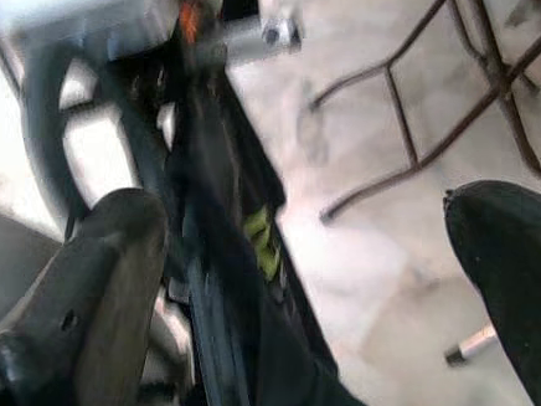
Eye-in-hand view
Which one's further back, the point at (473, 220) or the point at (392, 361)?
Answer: point at (392, 361)
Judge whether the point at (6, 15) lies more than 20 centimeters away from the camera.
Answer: Nope.
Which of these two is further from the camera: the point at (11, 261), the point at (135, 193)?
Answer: point at (11, 261)
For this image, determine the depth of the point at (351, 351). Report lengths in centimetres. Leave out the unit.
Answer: 91
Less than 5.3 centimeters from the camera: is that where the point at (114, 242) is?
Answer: Nope.
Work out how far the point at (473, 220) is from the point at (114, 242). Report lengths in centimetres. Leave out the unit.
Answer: 6
